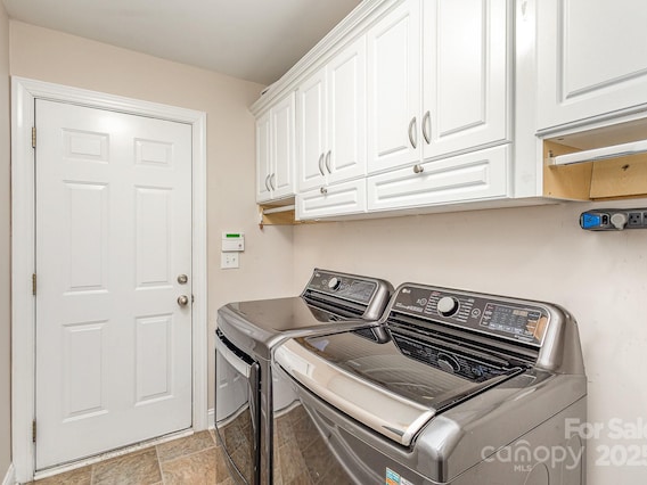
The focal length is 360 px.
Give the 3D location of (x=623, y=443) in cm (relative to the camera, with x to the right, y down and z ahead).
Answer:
(86, 58, 104)

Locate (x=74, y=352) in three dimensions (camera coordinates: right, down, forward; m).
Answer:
(-1.47, 0.65, 2.07)

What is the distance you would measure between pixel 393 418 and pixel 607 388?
2.53ft

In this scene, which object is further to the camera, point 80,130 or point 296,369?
point 80,130

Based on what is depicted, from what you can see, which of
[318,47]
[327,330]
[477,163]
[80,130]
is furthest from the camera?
[80,130]

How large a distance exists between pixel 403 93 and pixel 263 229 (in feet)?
5.37

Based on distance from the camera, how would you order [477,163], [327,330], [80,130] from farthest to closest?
[80,130] > [327,330] > [477,163]

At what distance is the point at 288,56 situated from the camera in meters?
2.27

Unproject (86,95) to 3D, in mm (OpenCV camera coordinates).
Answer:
(-1394, -865, 2059)

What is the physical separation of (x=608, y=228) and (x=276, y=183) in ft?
5.66

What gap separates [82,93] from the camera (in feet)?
6.74

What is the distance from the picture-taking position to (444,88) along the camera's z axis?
1.14 meters

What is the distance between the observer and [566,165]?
94 cm

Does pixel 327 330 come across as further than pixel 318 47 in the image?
No

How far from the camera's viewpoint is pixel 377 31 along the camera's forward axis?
140 cm

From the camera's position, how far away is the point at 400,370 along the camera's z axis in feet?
3.21

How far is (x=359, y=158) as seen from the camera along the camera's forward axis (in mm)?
1526

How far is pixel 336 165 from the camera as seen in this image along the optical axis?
5.48ft

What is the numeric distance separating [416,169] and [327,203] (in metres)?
0.61

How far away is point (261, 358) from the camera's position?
1.29 metres

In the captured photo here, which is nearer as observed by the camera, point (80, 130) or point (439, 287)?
point (439, 287)

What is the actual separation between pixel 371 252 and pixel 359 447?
49.0 inches

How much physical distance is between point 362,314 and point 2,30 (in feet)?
7.56
